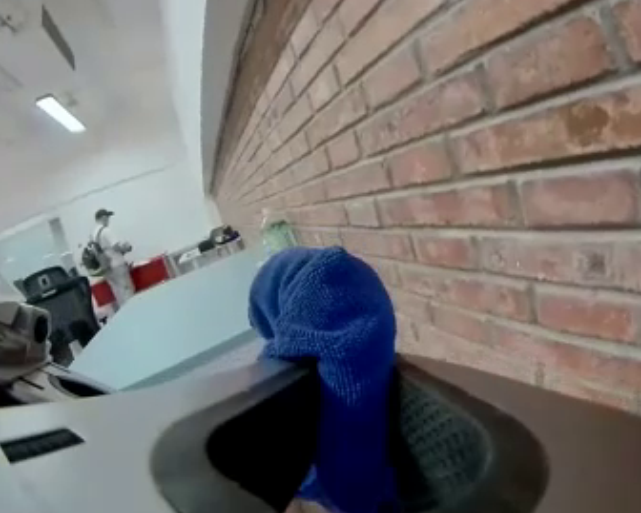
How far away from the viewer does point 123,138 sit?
3.86 meters

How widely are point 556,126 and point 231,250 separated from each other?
2.74 metres

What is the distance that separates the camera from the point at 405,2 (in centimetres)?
23.6

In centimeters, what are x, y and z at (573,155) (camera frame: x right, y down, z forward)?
(20.2, -7.5, 17.1)

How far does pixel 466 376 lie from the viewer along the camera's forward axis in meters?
0.09

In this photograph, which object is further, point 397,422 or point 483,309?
point 483,309

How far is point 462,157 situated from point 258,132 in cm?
80.1

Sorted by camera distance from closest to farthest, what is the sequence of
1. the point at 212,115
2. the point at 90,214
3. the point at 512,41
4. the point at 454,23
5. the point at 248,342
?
the point at 512,41 → the point at 454,23 → the point at 248,342 → the point at 212,115 → the point at 90,214

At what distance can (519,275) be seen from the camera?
270 millimetres

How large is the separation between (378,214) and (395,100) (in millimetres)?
198

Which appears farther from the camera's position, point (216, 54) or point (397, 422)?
point (216, 54)

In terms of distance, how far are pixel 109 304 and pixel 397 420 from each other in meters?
4.96

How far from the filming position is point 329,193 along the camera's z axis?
24.07 inches

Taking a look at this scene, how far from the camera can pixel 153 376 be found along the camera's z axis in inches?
20.79

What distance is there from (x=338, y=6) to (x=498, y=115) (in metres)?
0.30

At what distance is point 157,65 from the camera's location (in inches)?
106.48

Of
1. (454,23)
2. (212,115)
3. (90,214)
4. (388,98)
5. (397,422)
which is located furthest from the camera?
(90,214)

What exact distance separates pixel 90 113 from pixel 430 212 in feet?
14.93

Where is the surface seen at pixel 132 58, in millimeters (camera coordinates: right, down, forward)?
(-2049, -1983, 2357)

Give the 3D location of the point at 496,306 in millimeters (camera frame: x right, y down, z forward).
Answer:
(213, 67, 319)

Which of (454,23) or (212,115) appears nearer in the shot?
(454,23)

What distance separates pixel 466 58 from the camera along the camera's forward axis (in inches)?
8.40

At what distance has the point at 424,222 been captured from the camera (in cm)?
37.8
